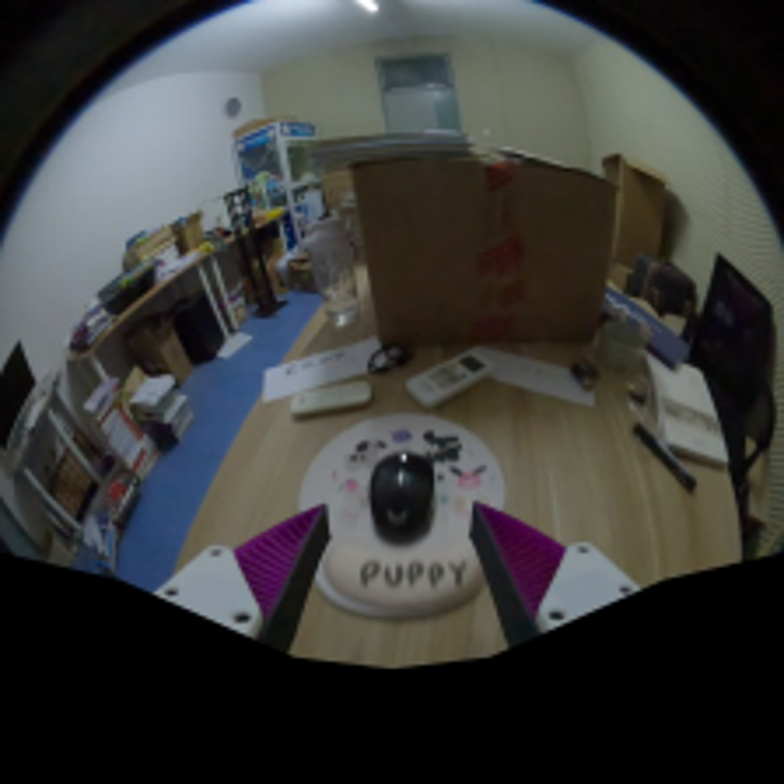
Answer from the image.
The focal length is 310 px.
farther from camera: the black mouse or the large cardboard box located at (456,250)?
Answer:
The large cardboard box
Could you tell me how far apart the large cardboard box located at (456,250) and the black mouse located at (400,484) really are? No need to be exact.
Answer:
13in
Please work out how wide the black mouse is. No need to be exact.
Answer:
2in
